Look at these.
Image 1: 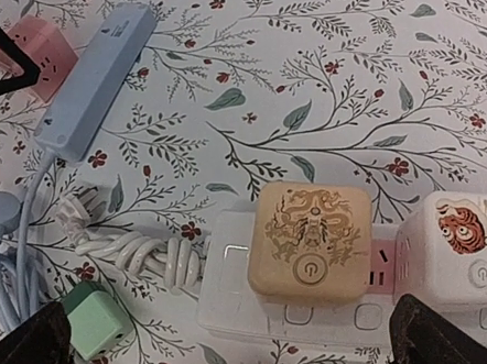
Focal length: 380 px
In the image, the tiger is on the right.
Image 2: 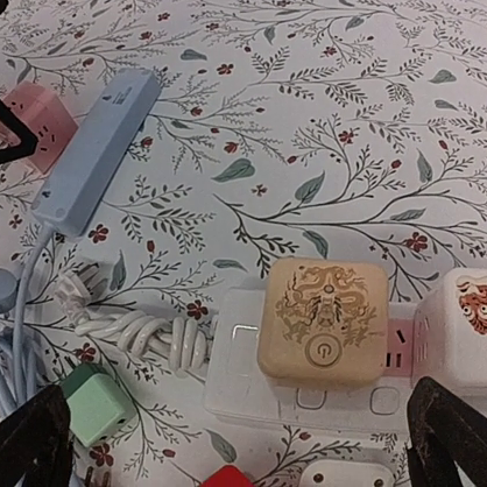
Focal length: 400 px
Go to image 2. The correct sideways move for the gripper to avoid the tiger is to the left.
